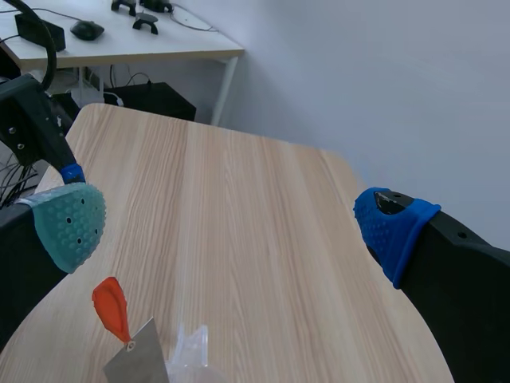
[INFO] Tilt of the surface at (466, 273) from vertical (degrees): 14
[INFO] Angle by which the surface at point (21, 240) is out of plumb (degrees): 22
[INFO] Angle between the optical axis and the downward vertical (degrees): 50
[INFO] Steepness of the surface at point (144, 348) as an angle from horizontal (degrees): 61
